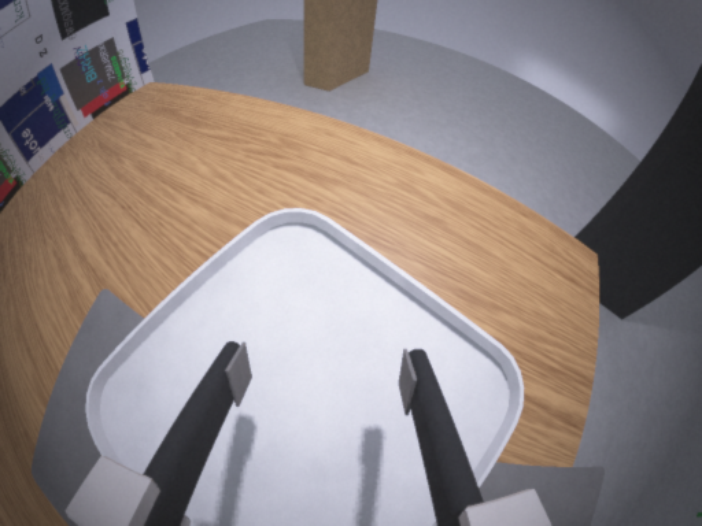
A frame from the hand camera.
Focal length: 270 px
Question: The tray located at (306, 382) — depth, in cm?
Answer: 17.6 cm.

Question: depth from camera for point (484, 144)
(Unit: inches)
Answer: 58.2 in.

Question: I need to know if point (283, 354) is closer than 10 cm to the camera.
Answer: No.

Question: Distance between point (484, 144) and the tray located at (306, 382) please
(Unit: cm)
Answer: 177.8 cm.

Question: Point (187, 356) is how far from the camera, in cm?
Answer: 17.5 cm.

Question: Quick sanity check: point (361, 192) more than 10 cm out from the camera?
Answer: Yes.

